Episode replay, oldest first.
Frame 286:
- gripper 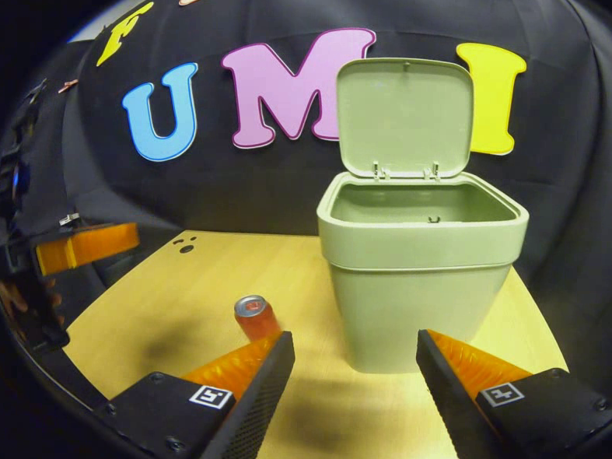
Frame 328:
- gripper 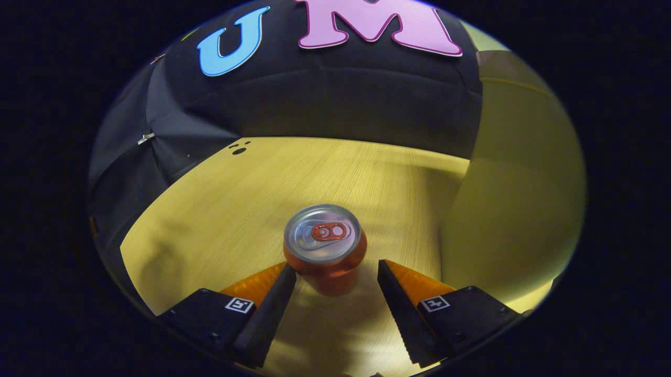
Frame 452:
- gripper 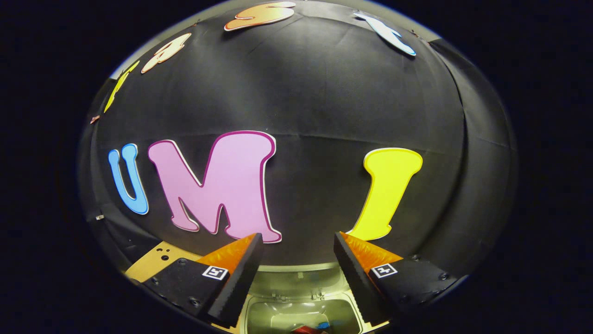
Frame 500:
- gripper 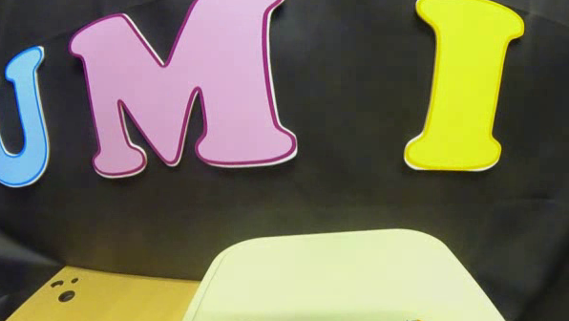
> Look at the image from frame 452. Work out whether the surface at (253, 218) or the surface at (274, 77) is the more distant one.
surface at (253, 218)
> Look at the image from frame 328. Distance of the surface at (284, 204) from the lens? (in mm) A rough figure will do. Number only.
294
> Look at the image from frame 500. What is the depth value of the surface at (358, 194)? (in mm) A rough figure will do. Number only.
455
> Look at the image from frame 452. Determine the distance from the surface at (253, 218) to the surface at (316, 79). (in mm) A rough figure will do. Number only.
348
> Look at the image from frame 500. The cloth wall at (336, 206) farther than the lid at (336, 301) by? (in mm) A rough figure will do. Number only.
282
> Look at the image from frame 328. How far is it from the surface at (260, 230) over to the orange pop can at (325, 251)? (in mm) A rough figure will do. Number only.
186
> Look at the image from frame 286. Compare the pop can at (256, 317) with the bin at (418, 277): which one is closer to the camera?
bin
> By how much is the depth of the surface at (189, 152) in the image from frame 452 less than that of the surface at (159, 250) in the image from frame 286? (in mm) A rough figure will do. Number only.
584
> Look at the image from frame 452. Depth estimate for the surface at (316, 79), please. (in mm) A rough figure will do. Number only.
221
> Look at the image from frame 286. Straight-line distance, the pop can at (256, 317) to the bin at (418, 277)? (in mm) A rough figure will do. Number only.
250
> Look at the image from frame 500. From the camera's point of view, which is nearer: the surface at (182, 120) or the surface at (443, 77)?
surface at (443, 77)
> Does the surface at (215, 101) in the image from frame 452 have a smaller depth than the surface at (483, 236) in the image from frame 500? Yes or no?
Yes
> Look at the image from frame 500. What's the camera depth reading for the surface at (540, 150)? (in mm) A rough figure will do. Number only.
381
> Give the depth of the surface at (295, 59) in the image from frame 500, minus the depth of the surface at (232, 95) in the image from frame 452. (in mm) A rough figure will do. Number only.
157
